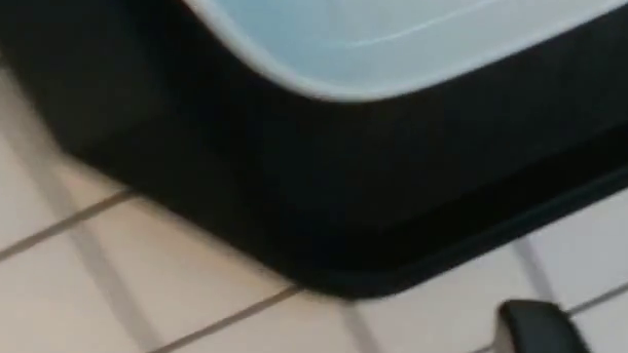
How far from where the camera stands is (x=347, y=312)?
0.775 ft

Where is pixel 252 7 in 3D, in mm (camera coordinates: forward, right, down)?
(198, -13, -36)

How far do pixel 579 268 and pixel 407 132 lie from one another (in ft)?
0.20

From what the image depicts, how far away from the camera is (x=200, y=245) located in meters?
0.22

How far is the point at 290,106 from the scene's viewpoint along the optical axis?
0.21 metres

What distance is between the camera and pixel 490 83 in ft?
0.71

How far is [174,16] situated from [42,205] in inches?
2.22

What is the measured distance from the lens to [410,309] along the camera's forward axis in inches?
9.39

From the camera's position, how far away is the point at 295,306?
0.23 meters

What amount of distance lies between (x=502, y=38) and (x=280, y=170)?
0.06m

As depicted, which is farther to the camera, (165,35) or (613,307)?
(613,307)

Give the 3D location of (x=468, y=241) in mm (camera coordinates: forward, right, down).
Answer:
(228, 38, 16)

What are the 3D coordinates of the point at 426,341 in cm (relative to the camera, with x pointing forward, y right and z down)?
(24.3, 2.9, 4.3)

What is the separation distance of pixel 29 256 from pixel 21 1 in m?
0.07

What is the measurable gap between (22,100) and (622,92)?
140mm

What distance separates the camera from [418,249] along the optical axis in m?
0.23

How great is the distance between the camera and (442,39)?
8.24 inches

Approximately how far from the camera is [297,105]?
0.688ft

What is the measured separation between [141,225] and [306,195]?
4.0 cm
